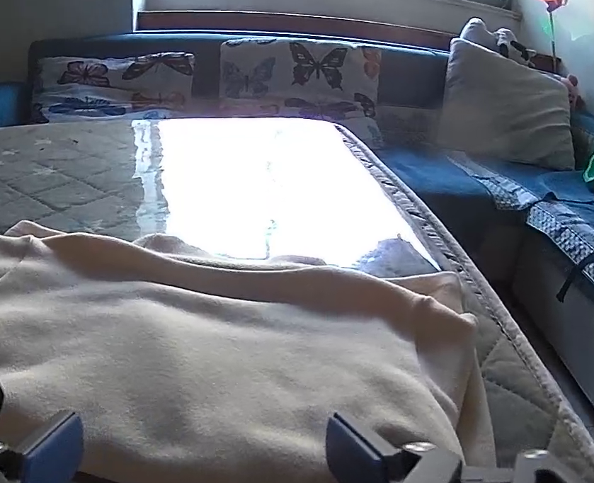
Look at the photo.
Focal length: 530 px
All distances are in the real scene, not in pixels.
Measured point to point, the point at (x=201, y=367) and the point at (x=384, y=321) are 0.093m apart.
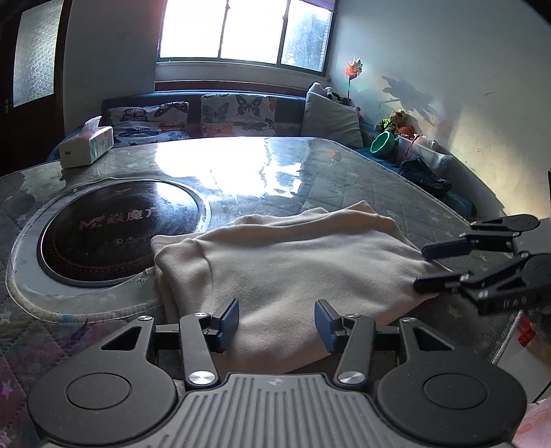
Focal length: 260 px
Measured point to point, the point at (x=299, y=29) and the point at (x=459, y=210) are 2.703m apart.
